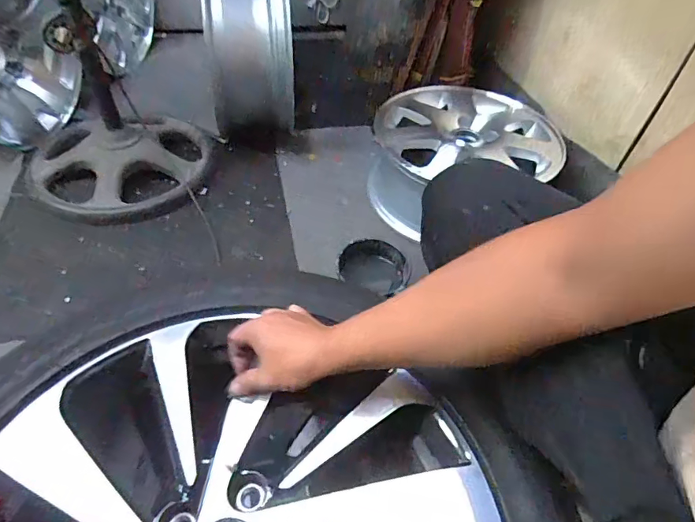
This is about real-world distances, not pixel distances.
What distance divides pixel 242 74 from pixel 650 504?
111.5cm

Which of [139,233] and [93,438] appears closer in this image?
[93,438]

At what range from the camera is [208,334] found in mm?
564

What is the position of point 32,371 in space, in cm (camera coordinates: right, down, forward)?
(-34.8, 12.3, 51.0)

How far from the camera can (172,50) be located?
159.9 cm

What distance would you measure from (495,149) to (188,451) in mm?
824

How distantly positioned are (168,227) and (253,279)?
46.2 centimetres

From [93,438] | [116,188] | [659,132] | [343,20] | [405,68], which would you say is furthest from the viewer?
[343,20]

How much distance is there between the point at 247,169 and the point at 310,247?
0.290 m

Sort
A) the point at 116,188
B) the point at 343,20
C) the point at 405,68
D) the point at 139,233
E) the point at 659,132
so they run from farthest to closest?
1. the point at 343,20
2. the point at 405,68
3. the point at 116,188
4. the point at 139,233
5. the point at 659,132

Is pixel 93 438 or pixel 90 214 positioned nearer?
pixel 93 438

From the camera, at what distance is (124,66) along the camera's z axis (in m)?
1.356

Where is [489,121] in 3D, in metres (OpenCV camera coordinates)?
(0.324, -0.319, 1.052)

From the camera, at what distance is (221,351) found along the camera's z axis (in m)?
0.570

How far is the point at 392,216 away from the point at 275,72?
45.7cm

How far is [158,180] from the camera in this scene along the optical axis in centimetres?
110.4

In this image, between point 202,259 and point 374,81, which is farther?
point 374,81

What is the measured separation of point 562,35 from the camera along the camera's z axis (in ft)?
3.709

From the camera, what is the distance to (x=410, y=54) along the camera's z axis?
1.161m

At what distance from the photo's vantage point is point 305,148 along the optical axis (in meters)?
1.207

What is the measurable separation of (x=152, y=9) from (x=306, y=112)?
61.9 cm

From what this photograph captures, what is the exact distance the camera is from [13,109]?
1107 millimetres

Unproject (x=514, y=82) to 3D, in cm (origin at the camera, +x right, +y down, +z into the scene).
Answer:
(45.0, -48.2, 124.4)
